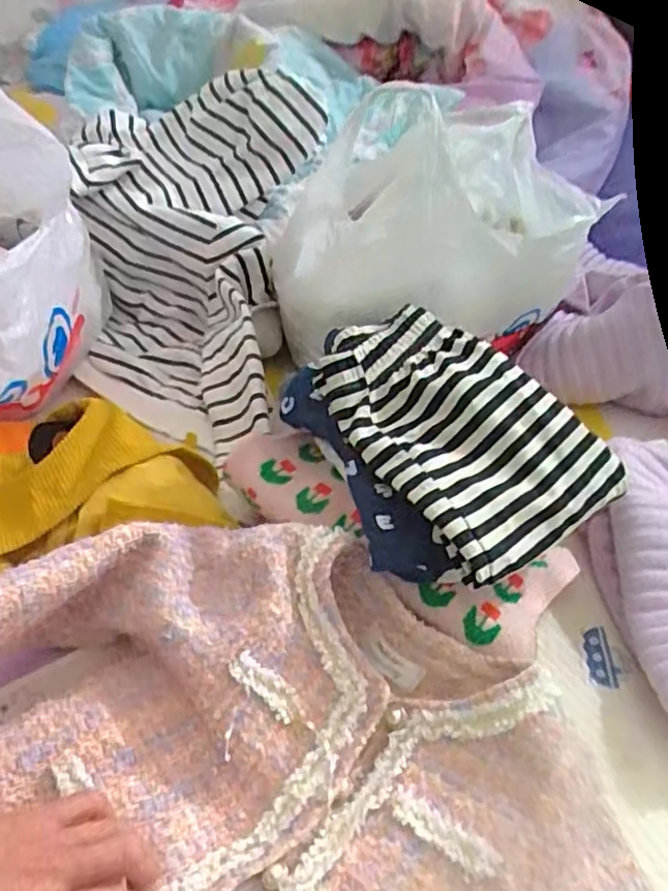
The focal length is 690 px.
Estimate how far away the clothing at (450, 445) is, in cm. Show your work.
Opposite edges: (348, 326), (547, 550)
Actual span ≈ 22.1 cm
Span in pixels = √((547 - 348)² + (550 - 326)²) = 300 px
Distance = focal length · actual span / span in pixels = 690 · 22.1 / 300 = 50.8 cm
